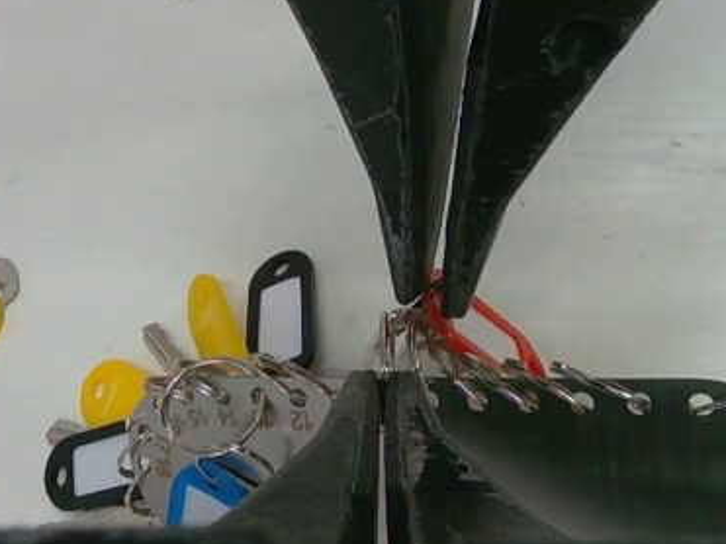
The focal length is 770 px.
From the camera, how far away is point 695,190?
0.202 m

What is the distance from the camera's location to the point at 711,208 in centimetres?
19.8

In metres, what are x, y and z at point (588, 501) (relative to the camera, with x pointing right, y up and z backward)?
(0.042, -0.043, -0.139)

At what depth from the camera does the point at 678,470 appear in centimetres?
13.6

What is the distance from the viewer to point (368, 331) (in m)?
0.216

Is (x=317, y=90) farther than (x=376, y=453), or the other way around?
(x=317, y=90)

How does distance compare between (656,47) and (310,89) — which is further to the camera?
(310,89)

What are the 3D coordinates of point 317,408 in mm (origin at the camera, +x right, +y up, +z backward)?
(-9, -29, -163)

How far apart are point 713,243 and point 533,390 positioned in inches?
3.20

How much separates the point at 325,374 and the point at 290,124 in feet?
0.297

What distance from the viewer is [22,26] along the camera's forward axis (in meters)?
0.330

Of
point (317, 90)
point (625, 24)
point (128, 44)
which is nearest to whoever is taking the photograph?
point (625, 24)

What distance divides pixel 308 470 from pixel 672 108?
0.169 meters

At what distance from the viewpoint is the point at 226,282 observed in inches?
9.42

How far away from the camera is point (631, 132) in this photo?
0.216 m

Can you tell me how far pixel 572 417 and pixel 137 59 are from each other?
0.227 metres

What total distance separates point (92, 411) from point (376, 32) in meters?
0.172

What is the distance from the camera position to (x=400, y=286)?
14.7 centimetres

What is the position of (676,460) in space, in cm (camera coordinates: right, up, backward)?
(5.7, -3.4, -13.6)

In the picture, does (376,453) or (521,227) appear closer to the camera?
(376,453)

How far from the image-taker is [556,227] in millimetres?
211

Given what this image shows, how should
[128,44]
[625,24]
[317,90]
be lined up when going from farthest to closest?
[128,44]
[317,90]
[625,24]

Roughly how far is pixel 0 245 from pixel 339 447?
219 millimetres
